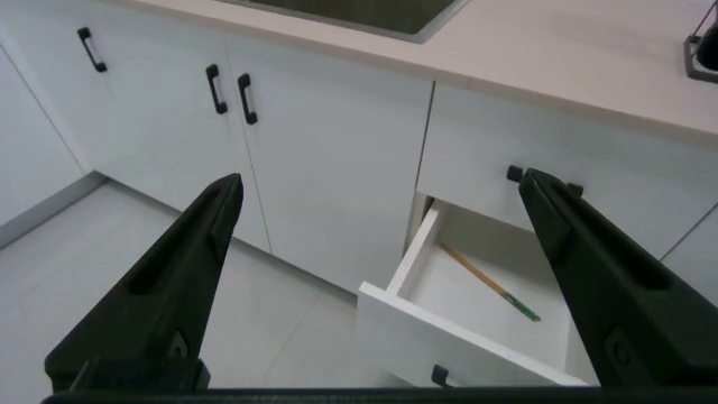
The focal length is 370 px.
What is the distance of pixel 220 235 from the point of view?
0.107m

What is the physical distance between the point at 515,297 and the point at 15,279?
1.382 meters

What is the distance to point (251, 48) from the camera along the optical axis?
626mm

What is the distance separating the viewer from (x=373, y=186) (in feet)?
2.289

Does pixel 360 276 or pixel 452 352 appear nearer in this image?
pixel 452 352

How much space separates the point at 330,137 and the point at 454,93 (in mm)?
247

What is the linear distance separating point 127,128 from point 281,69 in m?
0.616

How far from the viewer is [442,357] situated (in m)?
0.509

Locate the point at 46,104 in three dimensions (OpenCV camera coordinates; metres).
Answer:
(-0.957, -0.320, 1.083)

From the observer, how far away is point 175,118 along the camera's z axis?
0.850 metres

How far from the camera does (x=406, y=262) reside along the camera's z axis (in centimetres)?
59.9

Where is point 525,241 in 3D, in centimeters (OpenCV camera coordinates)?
(36.2, 7.0, 79.5)

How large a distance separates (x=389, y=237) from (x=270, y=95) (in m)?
0.366

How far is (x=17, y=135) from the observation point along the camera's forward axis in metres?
1.053

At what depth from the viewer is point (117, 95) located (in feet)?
2.969

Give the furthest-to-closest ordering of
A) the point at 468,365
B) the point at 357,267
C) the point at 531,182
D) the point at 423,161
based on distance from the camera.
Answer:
the point at 357,267, the point at 423,161, the point at 468,365, the point at 531,182

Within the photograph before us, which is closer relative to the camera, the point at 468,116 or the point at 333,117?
the point at 468,116

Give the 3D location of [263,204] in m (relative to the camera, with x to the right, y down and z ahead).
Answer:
(-0.245, -0.012, 0.905)

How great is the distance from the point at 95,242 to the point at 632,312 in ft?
4.617

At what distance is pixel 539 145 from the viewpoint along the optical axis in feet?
1.662

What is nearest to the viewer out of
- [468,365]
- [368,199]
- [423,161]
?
[468,365]

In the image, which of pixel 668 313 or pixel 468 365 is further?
pixel 468 365

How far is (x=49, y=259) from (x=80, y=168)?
1.068 ft
